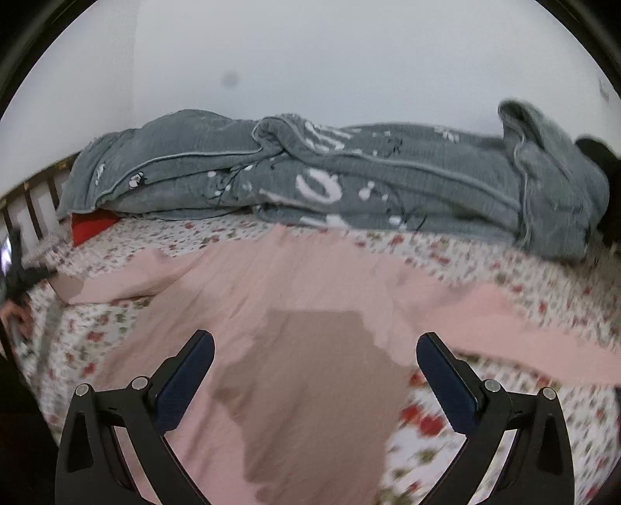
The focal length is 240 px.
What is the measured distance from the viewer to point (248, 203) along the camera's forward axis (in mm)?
528

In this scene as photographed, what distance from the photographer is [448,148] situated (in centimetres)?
43.3

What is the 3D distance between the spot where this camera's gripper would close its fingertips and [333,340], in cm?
11.8

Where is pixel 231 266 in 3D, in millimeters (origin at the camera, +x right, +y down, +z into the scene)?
(-139, 3, 378)

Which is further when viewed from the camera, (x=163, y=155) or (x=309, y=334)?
(x=163, y=155)

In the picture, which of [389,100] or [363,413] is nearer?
[363,413]

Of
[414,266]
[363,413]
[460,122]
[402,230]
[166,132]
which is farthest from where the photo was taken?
[460,122]

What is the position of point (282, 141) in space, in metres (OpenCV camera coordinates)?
(-0.073, -0.275, 0.482)

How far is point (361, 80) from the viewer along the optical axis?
0.576 meters

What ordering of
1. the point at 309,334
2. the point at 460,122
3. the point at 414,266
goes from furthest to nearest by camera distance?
1. the point at 460,122
2. the point at 414,266
3. the point at 309,334

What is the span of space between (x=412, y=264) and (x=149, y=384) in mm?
378

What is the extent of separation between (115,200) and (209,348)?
0.772 metres

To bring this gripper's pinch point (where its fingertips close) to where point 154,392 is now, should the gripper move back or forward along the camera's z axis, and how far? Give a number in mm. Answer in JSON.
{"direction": "back", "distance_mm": 71}

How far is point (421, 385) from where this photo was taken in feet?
0.594

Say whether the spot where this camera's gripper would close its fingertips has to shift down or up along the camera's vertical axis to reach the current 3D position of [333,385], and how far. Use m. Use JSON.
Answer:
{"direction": "down", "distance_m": 0.071}

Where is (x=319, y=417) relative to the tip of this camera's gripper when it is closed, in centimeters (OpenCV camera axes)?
(0.2, 8.9, 3.8)

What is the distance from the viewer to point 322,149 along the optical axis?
0.492m

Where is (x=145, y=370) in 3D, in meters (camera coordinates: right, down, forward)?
(-0.191, 0.119, 0.198)

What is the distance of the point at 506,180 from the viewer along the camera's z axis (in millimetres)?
358

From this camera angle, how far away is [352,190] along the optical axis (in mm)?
449

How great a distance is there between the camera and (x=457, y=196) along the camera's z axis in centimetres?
38.8

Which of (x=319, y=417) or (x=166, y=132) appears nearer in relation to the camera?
(x=319, y=417)

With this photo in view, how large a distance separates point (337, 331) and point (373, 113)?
684mm

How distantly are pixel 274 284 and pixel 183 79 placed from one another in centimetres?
99.4

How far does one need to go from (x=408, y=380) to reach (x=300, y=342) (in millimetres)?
115

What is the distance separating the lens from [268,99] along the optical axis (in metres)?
0.669

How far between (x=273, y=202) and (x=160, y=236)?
302mm
